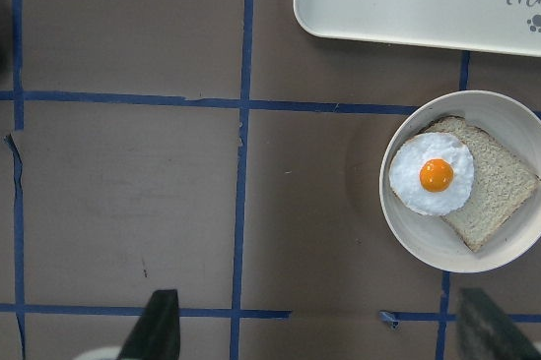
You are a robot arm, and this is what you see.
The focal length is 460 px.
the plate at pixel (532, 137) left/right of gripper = right
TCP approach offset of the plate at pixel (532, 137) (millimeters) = 340
